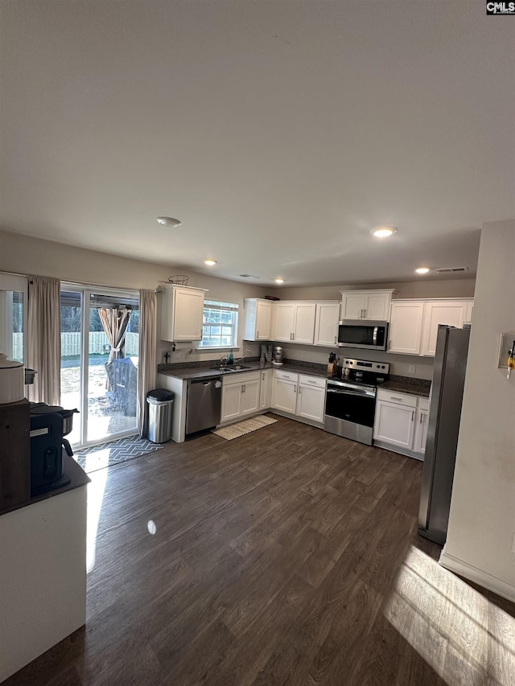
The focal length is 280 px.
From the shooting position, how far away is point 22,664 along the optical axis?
1371mm

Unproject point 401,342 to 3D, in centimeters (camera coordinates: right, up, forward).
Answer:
(212, 1, 409)

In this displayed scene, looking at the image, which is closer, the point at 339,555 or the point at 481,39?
the point at 481,39

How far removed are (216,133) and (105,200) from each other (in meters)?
1.13

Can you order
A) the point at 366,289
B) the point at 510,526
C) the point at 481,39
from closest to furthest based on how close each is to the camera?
the point at 481,39 → the point at 510,526 → the point at 366,289

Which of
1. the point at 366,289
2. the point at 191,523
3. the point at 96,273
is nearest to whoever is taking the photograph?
the point at 191,523

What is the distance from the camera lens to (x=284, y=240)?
2.57m

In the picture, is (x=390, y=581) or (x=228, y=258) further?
(x=228, y=258)

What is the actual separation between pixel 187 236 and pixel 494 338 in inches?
99.6

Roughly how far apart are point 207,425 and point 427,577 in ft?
9.89

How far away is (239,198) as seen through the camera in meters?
1.76

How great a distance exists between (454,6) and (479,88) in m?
0.33

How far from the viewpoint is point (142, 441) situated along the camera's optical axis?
3.89m

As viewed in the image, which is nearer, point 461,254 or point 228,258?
point 461,254

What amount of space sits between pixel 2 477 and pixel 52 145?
156 centimetres

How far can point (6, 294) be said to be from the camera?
9.19 feet

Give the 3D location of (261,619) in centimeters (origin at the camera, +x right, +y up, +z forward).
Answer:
(2, -164, 164)

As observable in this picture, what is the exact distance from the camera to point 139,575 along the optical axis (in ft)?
6.17

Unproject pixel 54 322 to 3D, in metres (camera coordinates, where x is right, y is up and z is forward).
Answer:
(-2.25, 0.23, 3.08)

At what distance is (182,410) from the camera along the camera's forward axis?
3.92m

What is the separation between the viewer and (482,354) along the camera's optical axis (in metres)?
1.90

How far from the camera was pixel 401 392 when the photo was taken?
3.82 m

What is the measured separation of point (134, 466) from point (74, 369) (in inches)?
55.2
